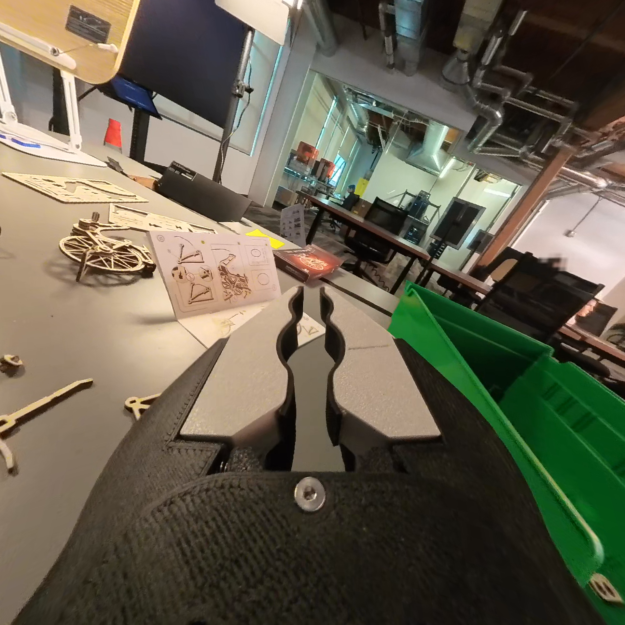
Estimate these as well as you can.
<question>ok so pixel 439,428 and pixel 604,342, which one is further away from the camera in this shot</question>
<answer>It would be pixel 604,342.</answer>
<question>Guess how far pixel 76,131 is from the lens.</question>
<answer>Its depth is about 537 mm.</answer>
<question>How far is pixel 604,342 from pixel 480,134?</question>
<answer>That's roughly 3844 mm.</answer>
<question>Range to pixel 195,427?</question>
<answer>Around 66 mm.</answer>
